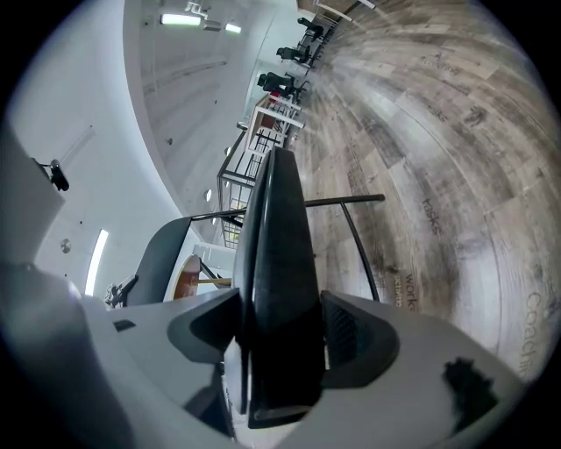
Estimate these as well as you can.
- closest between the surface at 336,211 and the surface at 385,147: The surface at 385,147.
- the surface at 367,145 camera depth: 48.6 cm.
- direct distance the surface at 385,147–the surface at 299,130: 185.7 cm.
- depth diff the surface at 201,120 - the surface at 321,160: 303.5 cm.
